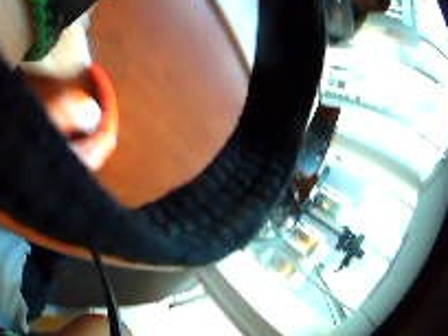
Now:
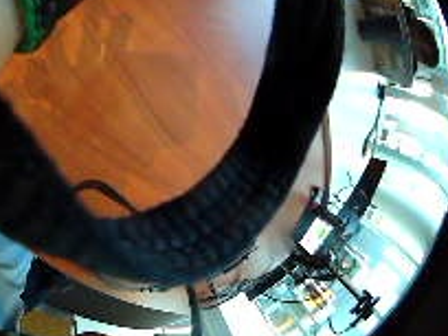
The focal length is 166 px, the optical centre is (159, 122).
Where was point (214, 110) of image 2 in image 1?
[138, 80]
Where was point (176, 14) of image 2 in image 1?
[94, 11]
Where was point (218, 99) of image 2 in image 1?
[140, 71]
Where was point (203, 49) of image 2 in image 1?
[120, 34]
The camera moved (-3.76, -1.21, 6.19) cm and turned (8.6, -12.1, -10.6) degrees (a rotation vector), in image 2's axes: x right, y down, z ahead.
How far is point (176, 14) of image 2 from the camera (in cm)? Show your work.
Same point in image 1: (94, 11)
Lens distortion: too large to triangulate
Depth by eye ≈ 16.1 cm
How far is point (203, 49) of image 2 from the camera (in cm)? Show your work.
Same point in image 1: (120, 34)
Lens distortion: too large to triangulate
Depth by eye ≈ 18.1 cm
